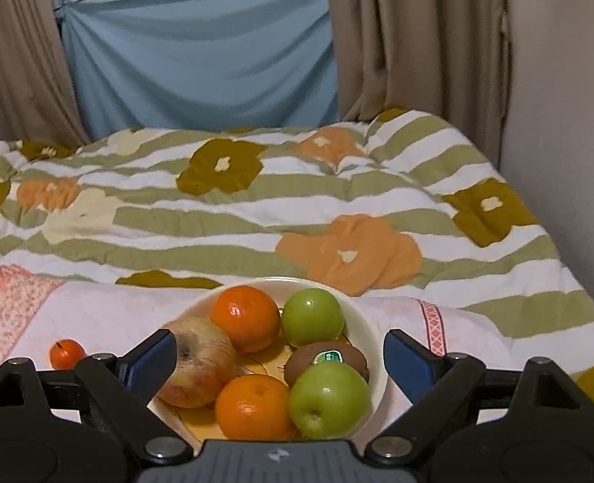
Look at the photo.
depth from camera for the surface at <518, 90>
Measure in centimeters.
109.2 cm
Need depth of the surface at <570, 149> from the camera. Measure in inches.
33.3 in
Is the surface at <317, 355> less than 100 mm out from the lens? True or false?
false
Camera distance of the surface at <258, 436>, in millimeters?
240 mm
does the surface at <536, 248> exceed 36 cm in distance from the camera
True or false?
true
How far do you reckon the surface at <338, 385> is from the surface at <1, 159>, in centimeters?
147.8 cm
